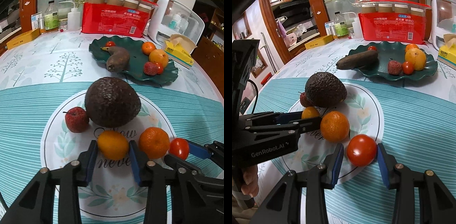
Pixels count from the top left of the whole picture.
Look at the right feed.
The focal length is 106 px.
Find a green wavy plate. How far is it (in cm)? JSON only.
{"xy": [385, 51], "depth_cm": 27.4}
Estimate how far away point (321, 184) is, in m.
0.06
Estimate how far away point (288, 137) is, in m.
0.07
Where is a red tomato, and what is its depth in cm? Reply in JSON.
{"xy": [362, 150], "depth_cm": 10.6}
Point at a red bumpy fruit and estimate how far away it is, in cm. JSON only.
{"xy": [304, 100], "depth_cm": 17.6}
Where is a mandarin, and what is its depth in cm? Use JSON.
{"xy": [335, 126], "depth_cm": 12.0}
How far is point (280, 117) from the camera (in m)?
0.13
